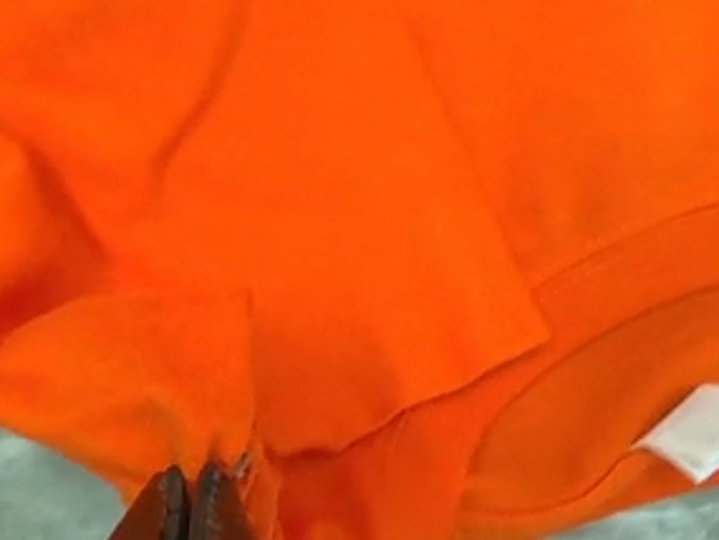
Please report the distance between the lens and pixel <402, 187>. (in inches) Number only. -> 9.6
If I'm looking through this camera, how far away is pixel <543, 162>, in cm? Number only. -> 25.0
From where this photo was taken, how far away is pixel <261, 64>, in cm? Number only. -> 23.4
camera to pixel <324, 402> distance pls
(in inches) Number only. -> 9.5
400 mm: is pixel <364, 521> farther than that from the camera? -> no
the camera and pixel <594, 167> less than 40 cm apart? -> yes
